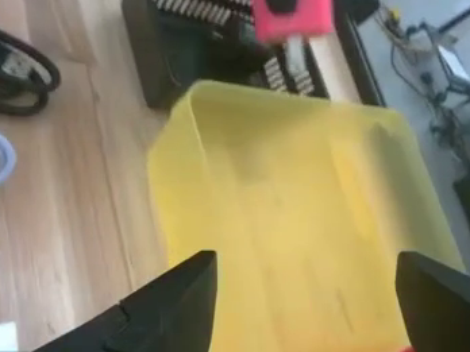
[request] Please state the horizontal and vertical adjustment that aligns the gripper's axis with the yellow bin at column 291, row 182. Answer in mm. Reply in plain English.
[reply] To center the yellow bin at column 291, row 182 on the tool axis, the gripper moves 9 millimeters right and 71 millimeters down.
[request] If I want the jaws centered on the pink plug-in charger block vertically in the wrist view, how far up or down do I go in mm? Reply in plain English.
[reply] Relative to where the jaws point in the wrist view, the pink plug-in charger block is 58 millimeters up.
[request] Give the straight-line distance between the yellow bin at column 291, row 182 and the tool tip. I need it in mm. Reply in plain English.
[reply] The gap from the gripper tips to the yellow bin is around 271 millimeters.
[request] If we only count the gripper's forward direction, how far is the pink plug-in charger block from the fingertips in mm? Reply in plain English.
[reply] Ignoring sideways offset, the pink plug-in charger block is ahead of the fingertips along the gripper's axis by 103 millimeters.
